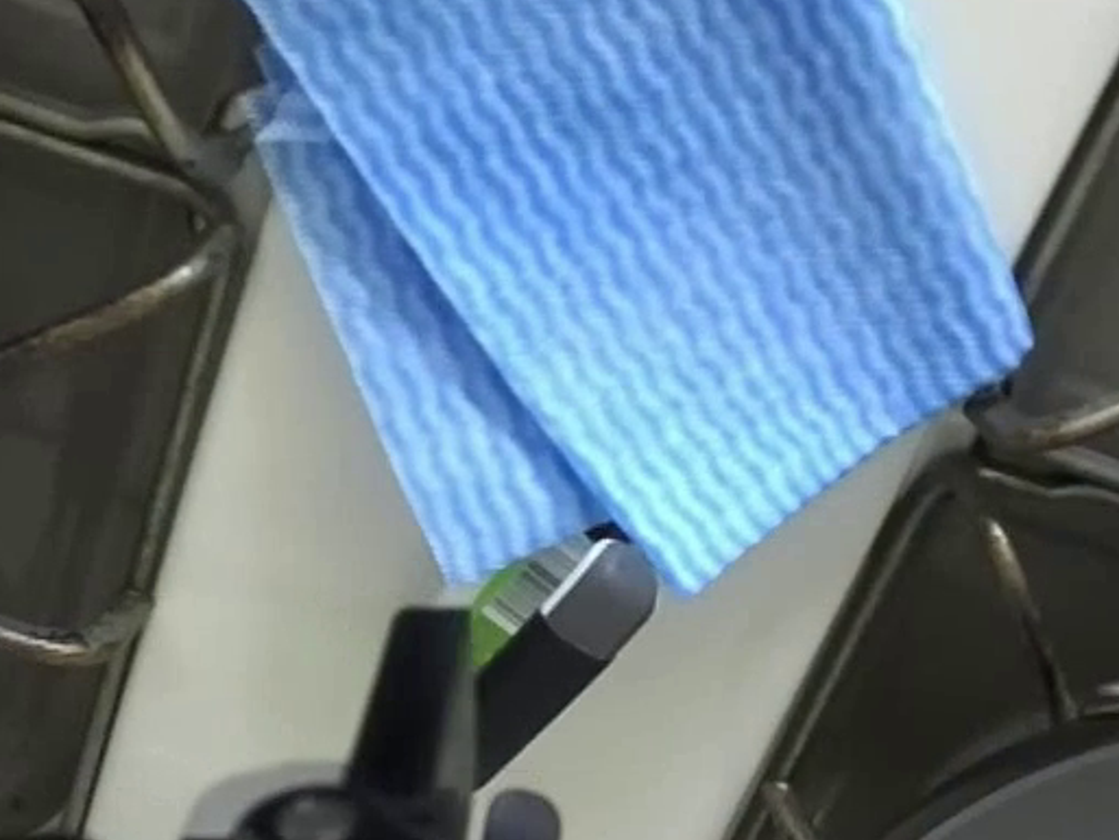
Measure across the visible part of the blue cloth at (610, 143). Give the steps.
True size: about 13.9 cm
Edges: (309, 259), (904, 31)
Size in pixels = sqrt((904 - 309)^2 + (259 - 31)^2) = 637 px
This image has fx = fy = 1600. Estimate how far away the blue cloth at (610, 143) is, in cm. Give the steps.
Distance from the camera = focal length * true size / size in pixels = 1600 * 13.9 / 637 = 34.9 cm
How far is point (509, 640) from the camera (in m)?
0.349
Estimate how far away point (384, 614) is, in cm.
41.3
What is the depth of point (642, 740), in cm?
43.3
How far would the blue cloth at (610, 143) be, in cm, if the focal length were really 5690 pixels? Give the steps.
Distance from the camera = focal length * true size / size in pixels = 5690 * 13.9 / 637 = 124.2 cm
